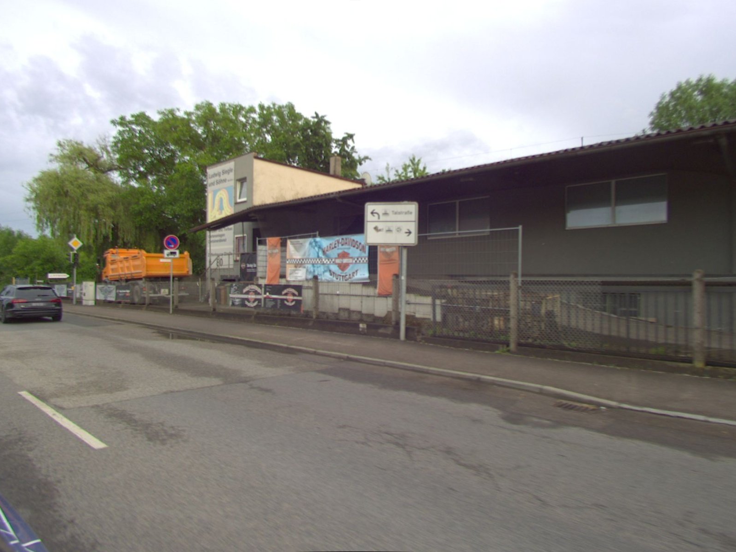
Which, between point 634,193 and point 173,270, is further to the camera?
point 173,270

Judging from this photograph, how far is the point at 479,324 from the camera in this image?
10857 mm

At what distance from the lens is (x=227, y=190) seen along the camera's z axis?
26666 millimetres

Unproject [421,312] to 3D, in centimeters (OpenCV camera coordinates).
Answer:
(140, 92, 1208)

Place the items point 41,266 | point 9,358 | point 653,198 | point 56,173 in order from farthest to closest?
point 41,266 > point 56,173 > point 653,198 > point 9,358

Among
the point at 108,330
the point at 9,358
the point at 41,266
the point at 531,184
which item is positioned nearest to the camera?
the point at 9,358

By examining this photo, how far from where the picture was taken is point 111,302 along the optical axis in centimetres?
2454

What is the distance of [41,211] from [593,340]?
3618 centimetres

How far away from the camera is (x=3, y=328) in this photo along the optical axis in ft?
52.0

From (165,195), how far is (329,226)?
2086cm

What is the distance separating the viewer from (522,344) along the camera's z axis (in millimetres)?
9331

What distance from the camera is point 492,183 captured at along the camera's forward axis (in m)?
15.3

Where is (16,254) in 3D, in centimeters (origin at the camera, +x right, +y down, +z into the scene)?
(-3692, -221, 4745)

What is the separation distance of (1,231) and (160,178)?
33.3 m

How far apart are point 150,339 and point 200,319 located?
464 cm

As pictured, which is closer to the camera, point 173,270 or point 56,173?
point 173,270

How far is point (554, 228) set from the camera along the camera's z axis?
551 inches

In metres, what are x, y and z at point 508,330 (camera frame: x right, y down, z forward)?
(2.92, 1.11, 9.63)

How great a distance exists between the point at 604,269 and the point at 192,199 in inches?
1137

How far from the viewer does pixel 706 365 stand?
721cm

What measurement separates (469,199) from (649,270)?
5910mm

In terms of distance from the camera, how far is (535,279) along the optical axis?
541 inches

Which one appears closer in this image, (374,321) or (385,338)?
(385,338)
